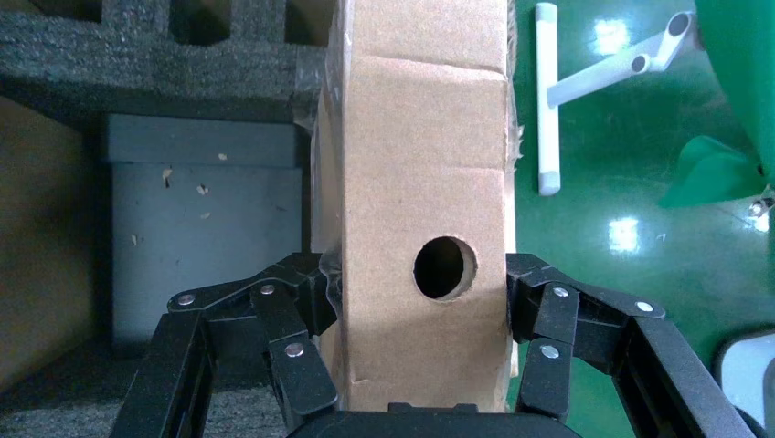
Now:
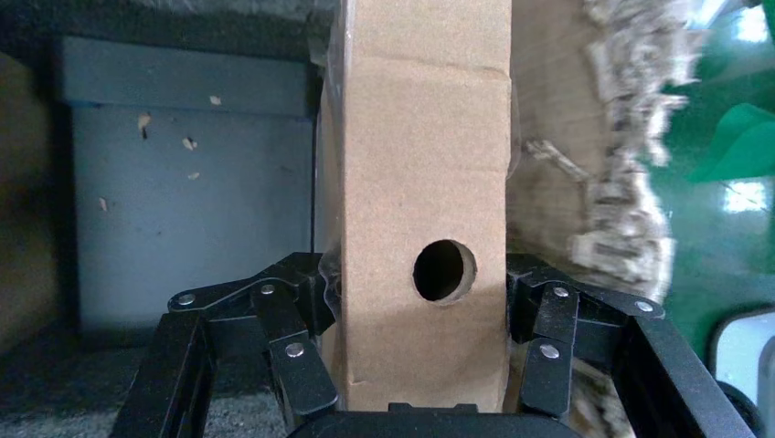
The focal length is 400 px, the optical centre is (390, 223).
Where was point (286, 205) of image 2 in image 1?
[280, 238]
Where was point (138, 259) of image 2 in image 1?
[159, 284]
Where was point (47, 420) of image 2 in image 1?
[92, 406]
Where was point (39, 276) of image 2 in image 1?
[83, 298]
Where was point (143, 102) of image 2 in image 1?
[166, 160]
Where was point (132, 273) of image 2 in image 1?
[154, 295]
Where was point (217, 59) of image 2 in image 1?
[225, 124]
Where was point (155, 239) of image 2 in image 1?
[174, 267]
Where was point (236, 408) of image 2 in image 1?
[234, 399]
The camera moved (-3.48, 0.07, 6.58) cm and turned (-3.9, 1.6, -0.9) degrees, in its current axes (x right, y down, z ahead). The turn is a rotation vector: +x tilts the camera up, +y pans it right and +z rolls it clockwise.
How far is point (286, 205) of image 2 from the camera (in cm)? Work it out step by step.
Same point in image 1: (280, 238)
Lens distortion: small
Corrected for the turn = (280, 238) rotated by (3.9, -1.6, 0.9) degrees = (268, 209)
Shift in x = 268 - 286 = -18 px
Pixels from centre = 268 - 390 = -122 px
Depth = (focal length * move right - pixels from centre * move ahead) / shift = (400 * (-3.48) - (-122) * 6.58) / (-18) = (-1392 - (-802.76)) / (-18) = -589.24 / (-18) = 32.7 cm
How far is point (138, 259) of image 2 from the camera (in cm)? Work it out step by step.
Same point in image 1: (159, 284)
Lens distortion: small
Corrected for the turn = (159, 284) rotated by (3.9, -1.6, 0.9) degrees = (145, 253)
Shift in x = 145 - 138 = 7 px, too small to triangulate
Depth ~ 29.4 cm
